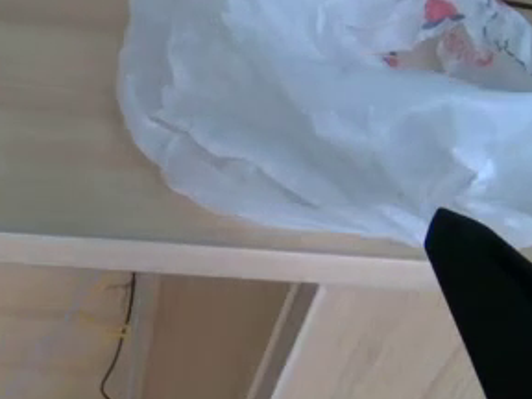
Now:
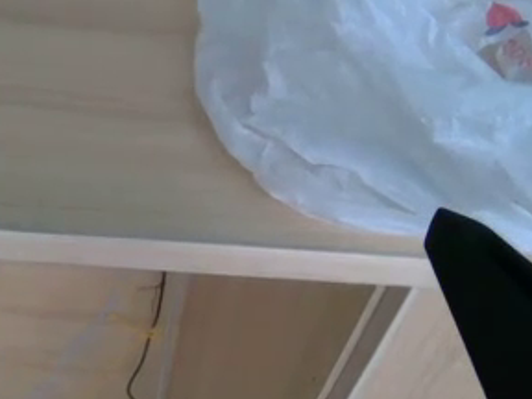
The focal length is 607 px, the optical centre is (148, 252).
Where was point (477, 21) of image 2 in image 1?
[414, 14]
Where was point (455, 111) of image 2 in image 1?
[333, 102]
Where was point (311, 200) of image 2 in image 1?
[205, 194]
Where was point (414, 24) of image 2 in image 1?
[299, 14]
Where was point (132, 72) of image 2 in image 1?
[55, 66]
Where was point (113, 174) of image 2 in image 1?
[13, 168]
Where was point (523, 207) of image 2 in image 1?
[406, 201]
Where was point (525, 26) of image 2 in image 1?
[461, 20]
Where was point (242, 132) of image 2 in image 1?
[150, 125]
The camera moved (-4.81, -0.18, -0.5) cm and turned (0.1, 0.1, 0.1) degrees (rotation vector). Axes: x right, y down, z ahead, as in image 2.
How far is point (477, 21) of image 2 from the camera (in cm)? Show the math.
Same point in image 1: (414, 14)
Lens distortion: small
Corrected for the turn = (414, 14) rotated by (-0.1, -0.1, -0.1) degrees = (412, 15)
Parallax in x = 412 − 477 = -65 px
Pixels from centre = 412 − 148 = 264 px
Depth = (focal length × move right − pixels from centre × move ahead) / parallax = (607 × (-4.81) − 264 × (-0.5)) / (-65) = (-2919.67 − (-132)) / (-65) = -2787.67 / (-65) = 42.9 cm
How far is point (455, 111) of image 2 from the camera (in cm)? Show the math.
Same point in image 1: (333, 102)
Lens distortion: small
Corrected for the turn = (333, 102) rotated by (-0.1, -0.1, -0.1) degrees = (332, 103)
Parallax in x = 332 − 455 = -123 px
Pixels from centre = 332 − 148 = 184 px
Depth = (focal length × move right − pixels from centre × move ahead) / parallax = (607 × (-4.81) − 184 × (-0.5)) / (-123) = (-2919.67 − (-92)) / (-123) = -2827.67 / (-123) = 23.0 cm
